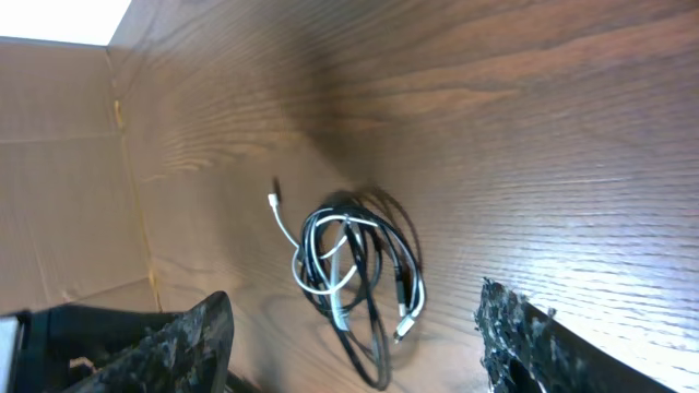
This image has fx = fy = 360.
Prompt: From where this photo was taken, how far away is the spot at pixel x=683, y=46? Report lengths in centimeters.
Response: 16.1 cm.

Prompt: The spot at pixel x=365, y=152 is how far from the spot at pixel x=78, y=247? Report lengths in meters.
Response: 0.854 m.

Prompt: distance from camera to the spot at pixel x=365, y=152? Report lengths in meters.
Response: 0.314 m.

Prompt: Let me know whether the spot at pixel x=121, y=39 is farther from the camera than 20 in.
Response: Yes.

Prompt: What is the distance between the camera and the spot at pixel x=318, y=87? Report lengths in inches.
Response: 13.5 in.

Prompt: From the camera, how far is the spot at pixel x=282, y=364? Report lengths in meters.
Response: 0.502 m.

